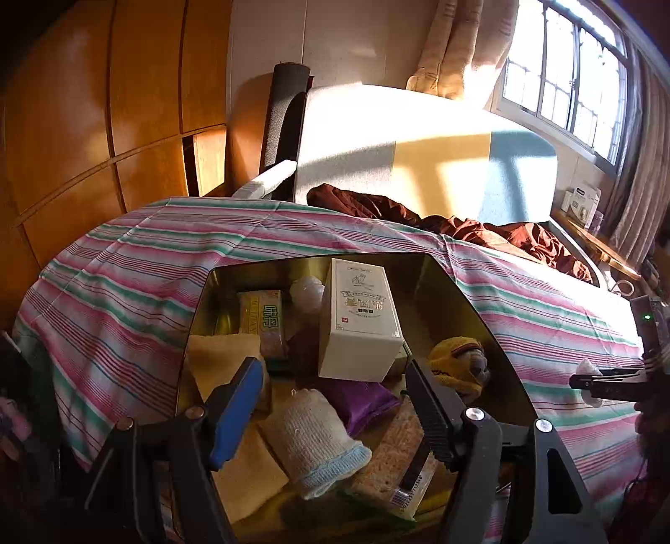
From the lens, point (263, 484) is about 13 centimeters away.
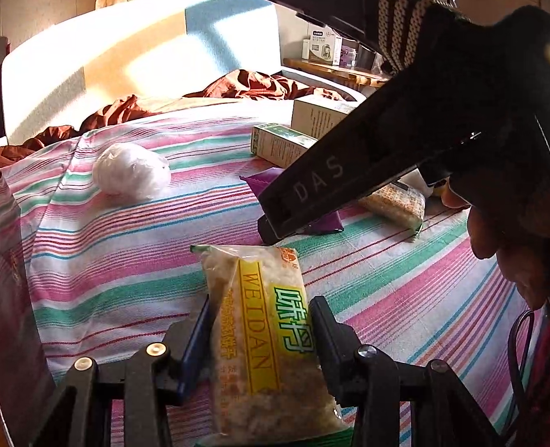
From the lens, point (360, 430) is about 4 centimeters away.
